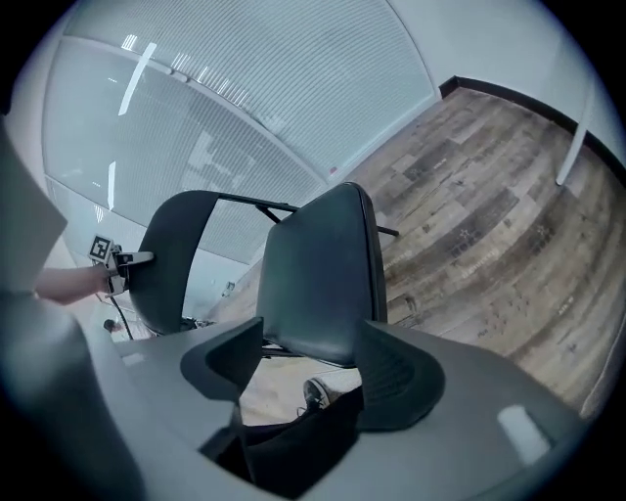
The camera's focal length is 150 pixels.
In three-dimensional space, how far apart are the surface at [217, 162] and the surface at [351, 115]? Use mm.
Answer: about 909 mm
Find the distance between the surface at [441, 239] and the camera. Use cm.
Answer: about 49.7 cm
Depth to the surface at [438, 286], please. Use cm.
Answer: about 45.7 cm
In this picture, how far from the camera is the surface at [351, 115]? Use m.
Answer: about 0.726 m
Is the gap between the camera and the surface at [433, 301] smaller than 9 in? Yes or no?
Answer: no
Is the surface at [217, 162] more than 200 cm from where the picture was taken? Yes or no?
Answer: no
